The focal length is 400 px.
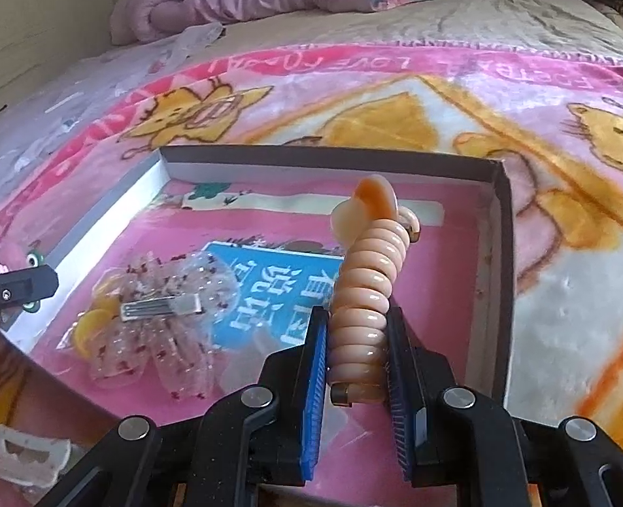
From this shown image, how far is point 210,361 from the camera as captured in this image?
19.4 centimetres

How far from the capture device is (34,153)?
56.5 centimetres

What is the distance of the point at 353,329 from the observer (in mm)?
108

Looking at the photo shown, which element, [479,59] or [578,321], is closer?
[578,321]

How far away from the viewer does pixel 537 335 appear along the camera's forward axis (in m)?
0.185

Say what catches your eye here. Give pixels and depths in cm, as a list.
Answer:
- blue card (268, 282): 24.8 cm
- peach ribbed hair clip (366, 289): 11.5 cm

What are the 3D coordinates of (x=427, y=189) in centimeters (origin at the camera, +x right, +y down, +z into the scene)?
(8.3, -4.6, 27.8)

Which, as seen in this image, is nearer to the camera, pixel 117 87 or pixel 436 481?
pixel 436 481

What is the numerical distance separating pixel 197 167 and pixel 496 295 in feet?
0.894

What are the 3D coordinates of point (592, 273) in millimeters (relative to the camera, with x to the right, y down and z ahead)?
(170, 16, 202)

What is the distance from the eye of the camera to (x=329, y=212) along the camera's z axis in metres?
0.294

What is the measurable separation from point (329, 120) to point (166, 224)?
205 mm

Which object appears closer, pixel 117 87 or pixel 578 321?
pixel 578 321

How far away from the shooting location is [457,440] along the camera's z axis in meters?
0.067

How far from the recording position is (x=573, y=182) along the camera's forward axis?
26.7cm

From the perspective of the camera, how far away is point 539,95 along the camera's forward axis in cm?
40.0

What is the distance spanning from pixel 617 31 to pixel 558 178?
2.547 ft

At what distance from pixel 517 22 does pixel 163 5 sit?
121.9cm
